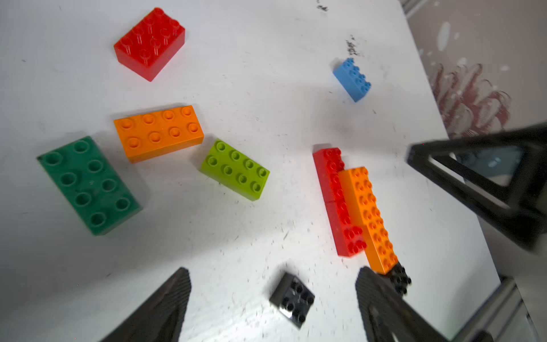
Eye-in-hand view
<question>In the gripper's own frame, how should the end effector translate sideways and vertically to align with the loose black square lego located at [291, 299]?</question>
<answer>right by 1.9 cm, then down by 9.9 cm</answer>
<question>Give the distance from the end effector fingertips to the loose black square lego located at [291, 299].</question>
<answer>11.1 cm</answer>
